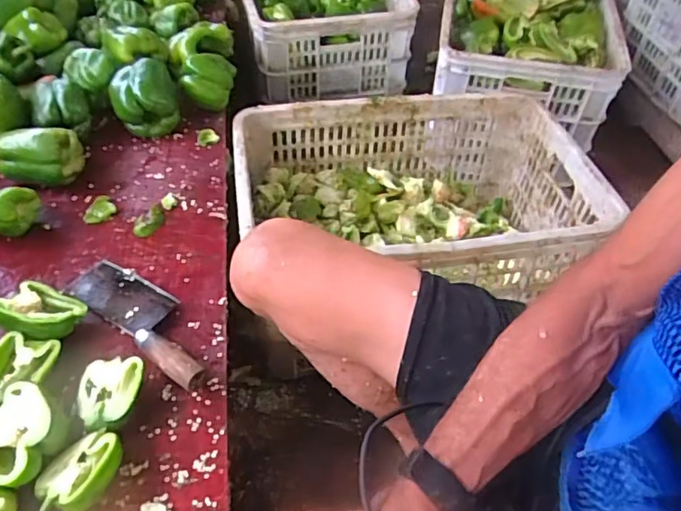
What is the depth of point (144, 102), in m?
0.774
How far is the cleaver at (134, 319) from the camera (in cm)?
61.1
